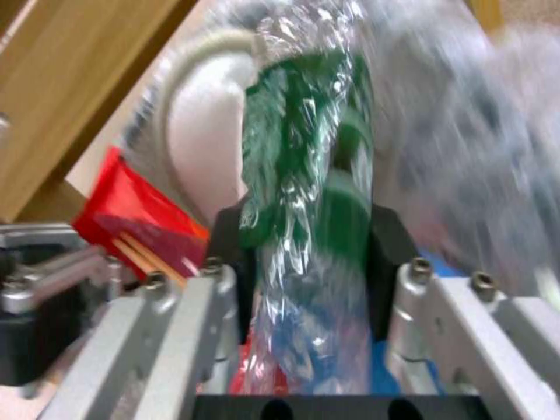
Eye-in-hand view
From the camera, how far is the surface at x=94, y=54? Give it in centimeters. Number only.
31.5
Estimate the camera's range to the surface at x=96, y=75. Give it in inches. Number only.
12.7
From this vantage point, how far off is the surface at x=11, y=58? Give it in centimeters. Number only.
30.4
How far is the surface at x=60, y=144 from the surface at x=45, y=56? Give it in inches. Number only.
3.0
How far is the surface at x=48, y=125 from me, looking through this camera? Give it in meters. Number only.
0.331
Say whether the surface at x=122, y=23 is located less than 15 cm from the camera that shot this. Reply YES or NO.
NO
